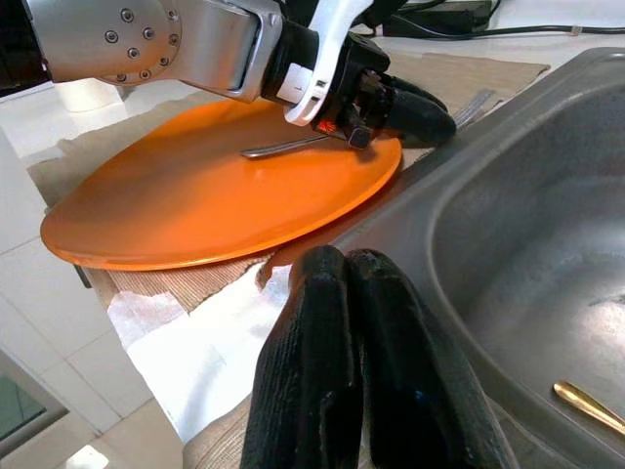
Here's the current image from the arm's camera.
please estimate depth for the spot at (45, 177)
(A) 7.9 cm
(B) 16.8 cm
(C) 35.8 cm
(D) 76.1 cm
C

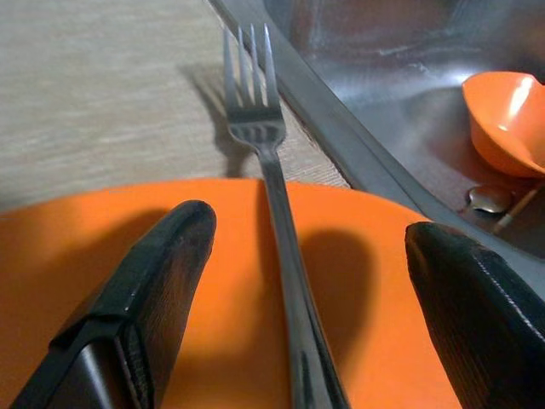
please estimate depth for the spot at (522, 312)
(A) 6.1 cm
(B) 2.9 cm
A

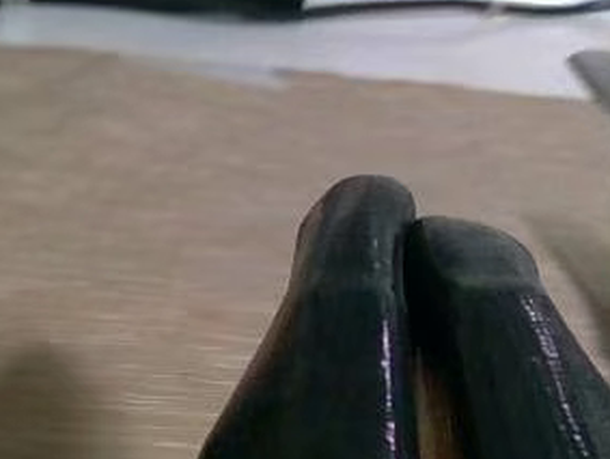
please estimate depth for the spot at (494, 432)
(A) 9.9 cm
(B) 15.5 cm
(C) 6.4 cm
C

